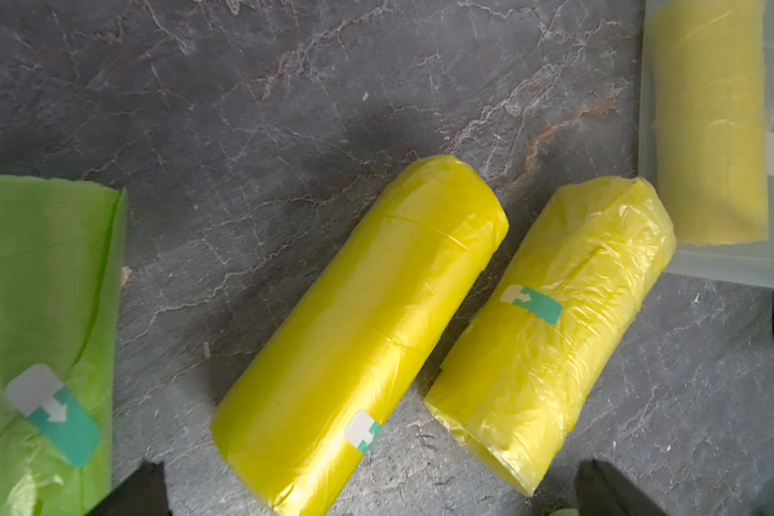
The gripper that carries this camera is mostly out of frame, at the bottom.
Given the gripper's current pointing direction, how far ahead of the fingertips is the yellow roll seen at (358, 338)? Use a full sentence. The approach-axis offset between the TCP and the yellow roll seen at (358, 338) is 59 millimeters.
